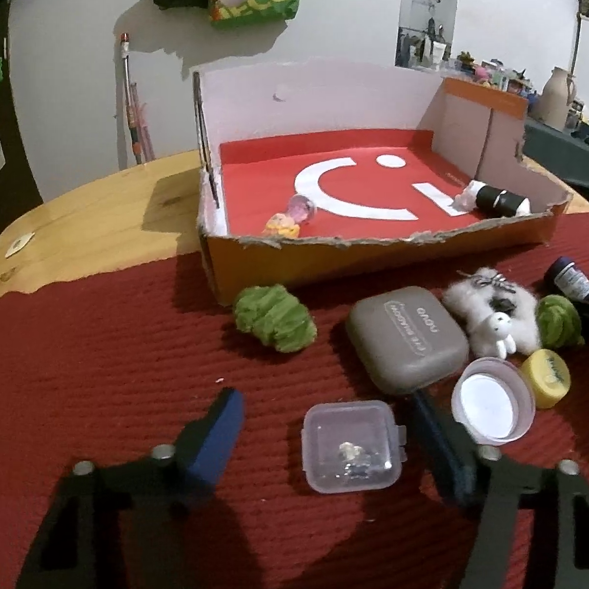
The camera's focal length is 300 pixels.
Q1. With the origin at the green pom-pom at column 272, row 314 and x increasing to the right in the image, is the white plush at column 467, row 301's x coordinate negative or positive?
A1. positive

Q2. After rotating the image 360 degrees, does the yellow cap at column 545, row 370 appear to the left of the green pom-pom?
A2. no

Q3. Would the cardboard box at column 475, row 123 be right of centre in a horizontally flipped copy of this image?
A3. no

